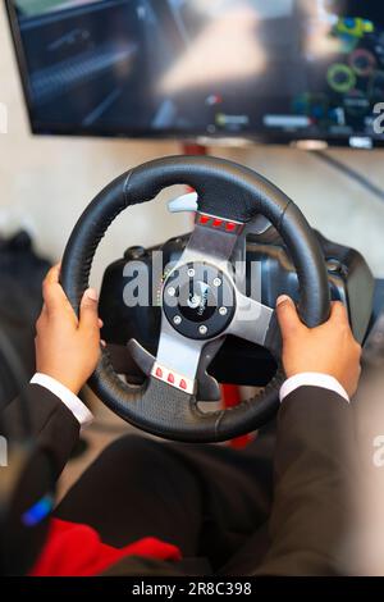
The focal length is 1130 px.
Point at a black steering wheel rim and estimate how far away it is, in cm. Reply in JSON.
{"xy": [222, 203], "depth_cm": 109.2}
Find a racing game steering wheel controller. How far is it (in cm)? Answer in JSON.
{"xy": [208, 297], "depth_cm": 112.1}
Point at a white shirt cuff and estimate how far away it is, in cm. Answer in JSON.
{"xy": [312, 383], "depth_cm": 103.7}
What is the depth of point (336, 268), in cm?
115.1
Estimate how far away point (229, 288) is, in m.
1.115
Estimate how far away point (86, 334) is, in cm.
113.0
